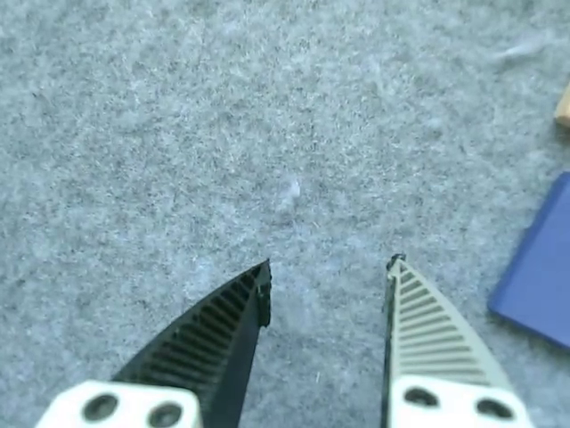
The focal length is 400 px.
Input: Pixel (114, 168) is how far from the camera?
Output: It's about 150 millimetres away.
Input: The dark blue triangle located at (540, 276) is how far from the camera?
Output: It's about 119 millimetres away.
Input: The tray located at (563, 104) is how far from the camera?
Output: It's about 121 millimetres away.
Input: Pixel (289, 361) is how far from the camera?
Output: It's about 143 millimetres away.
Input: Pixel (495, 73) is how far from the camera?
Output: It's about 124 millimetres away.
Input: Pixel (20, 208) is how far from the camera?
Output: It's about 159 millimetres away.
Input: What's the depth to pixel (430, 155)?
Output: Approximately 129 millimetres.
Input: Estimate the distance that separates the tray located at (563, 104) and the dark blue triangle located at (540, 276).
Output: Somewhere around 52 millimetres.
